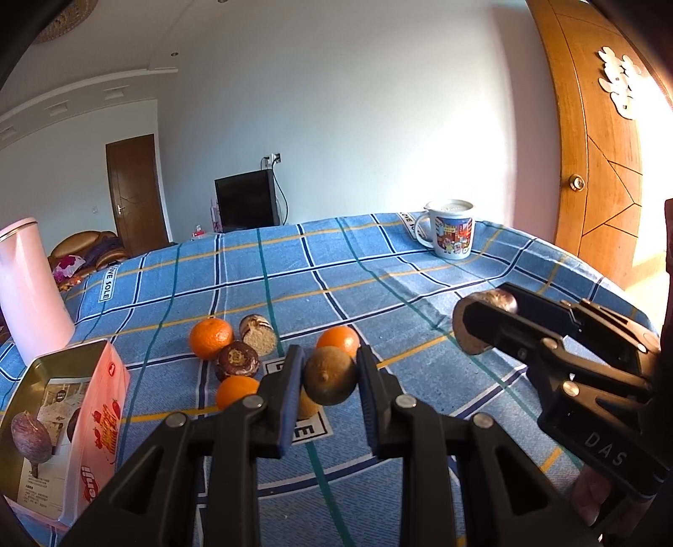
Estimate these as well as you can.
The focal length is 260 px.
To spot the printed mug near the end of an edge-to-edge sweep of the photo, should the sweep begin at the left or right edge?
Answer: left
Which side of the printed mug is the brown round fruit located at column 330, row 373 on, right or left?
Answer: left
